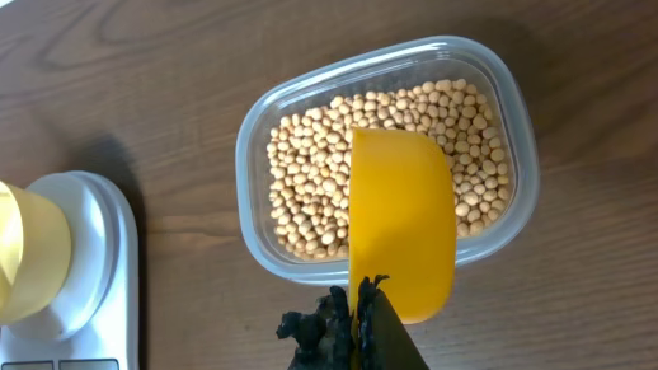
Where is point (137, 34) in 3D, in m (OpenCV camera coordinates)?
(-0.192, -0.151, 0.416)

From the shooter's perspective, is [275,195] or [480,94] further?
[275,195]

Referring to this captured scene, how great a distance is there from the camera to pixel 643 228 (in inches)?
8.75

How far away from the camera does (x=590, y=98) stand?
0.244 meters

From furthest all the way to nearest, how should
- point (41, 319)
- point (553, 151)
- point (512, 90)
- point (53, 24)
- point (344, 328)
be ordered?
point (53, 24)
point (41, 319)
point (553, 151)
point (512, 90)
point (344, 328)

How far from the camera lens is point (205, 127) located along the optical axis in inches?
14.17

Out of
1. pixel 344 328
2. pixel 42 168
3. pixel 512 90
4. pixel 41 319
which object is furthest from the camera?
pixel 42 168

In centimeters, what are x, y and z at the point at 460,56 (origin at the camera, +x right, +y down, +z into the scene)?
(7.0, -6.8, 21.5)

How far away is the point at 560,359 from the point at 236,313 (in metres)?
0.218

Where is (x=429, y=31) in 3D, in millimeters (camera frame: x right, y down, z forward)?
(73, -111, 294)

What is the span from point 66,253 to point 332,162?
0.772ft

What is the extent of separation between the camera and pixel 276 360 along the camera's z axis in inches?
11.66

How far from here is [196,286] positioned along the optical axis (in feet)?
1.095

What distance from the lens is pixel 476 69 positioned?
215 mm

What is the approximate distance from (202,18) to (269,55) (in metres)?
0.091

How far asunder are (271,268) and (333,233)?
0.129 ft

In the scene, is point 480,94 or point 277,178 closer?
point 480,94

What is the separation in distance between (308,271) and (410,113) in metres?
0.106

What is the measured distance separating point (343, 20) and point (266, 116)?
0.125 metres

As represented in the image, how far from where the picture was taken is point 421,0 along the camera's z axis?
11.84 inches

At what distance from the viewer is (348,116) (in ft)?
0.815

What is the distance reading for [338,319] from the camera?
0.283 ft
